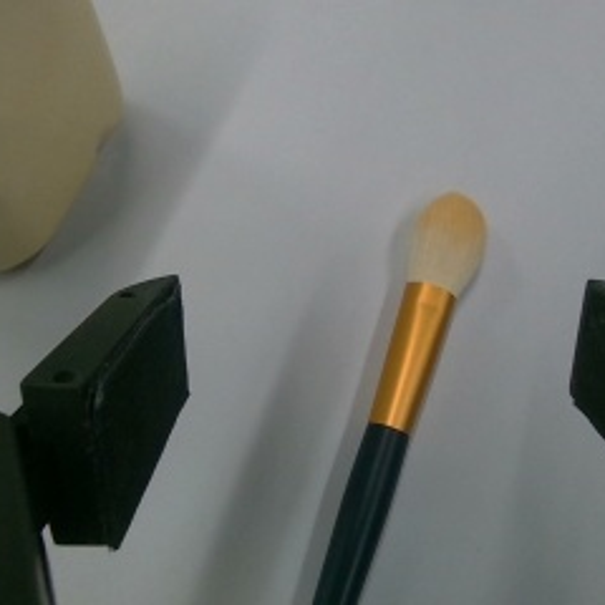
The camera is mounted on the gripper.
Which edge of the photo, left or right, is the gold ferrule nearer to?
Answer:
Right.
Would the gold ferrule have to move leftward in the picture to reach its centre?
Answer:
Yes.
